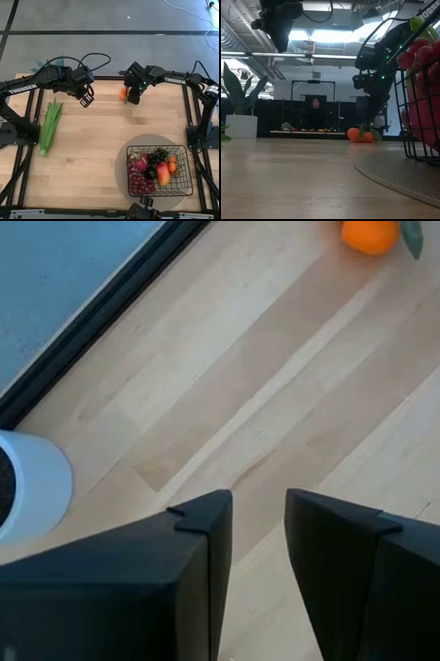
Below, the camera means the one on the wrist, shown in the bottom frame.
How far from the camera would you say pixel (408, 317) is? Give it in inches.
13.3
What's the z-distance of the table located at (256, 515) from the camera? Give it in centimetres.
33.7
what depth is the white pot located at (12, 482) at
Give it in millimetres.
290
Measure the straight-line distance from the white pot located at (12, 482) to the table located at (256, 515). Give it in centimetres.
19.2
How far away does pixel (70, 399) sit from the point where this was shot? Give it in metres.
0.370
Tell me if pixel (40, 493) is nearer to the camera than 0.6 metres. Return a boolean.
True
